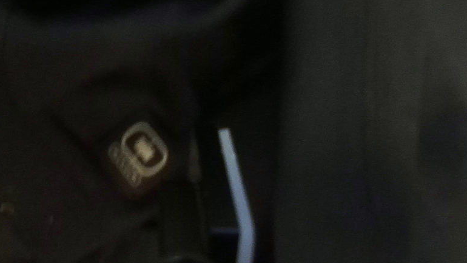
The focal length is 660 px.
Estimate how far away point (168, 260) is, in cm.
10.7
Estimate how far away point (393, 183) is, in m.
0.16
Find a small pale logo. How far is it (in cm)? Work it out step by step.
Position in the image: (140, 152)
Opposite edges: (117, 168), (161, 138)
Size in the image = √((161 - 117)² + (168 - 138)²) = 53 px
True size ≈ 1.7 cm
Distance = focal length · true size / size in the image = 660 · 1.7 / 53 = 21.2 cm
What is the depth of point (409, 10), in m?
0.15
